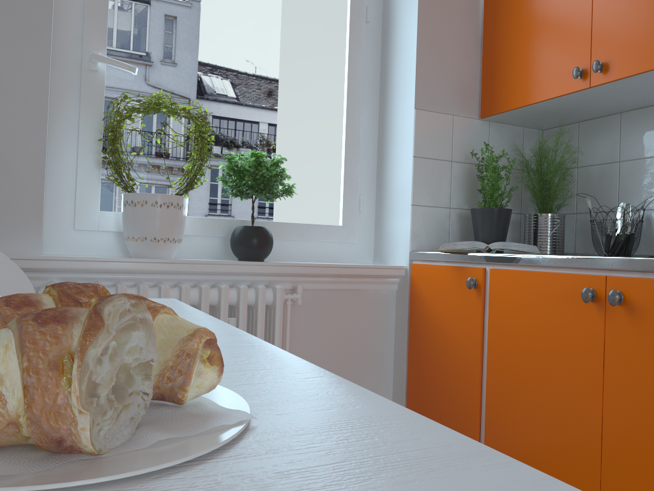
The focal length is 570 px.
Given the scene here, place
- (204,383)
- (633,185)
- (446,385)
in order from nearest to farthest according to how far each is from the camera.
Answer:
1. (204,383)
2. (446,385)
3. (633,185)

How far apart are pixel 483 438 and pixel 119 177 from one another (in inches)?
56.8

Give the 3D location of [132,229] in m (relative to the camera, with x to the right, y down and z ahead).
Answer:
(-0.57, -0.03, 1.82)

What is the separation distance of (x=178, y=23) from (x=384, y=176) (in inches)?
39.2

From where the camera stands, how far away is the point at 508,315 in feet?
5.56

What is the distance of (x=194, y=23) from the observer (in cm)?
209

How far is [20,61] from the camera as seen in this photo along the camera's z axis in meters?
1.70

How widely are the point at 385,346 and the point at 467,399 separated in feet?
1.49

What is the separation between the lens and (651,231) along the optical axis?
1998 millimetres

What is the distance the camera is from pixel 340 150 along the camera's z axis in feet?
7.68

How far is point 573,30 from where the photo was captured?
1905 mm

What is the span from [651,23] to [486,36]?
2.39ft

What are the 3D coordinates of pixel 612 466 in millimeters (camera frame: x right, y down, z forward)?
(730, 548, 1366)

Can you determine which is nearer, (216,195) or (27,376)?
(27,376)

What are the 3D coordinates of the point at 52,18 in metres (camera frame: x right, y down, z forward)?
(-0.79, -0.68, 1.74)

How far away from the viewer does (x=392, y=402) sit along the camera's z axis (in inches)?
11.9

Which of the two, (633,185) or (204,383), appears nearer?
(204,383)

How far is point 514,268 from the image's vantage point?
66.9 inches

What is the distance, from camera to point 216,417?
0.25 m

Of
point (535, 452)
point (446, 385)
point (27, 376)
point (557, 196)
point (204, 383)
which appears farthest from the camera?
point (557, 196)

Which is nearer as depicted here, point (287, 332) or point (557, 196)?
point (287, 332)

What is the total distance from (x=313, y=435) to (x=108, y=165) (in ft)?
6.20

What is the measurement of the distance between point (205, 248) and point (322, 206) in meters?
0.51
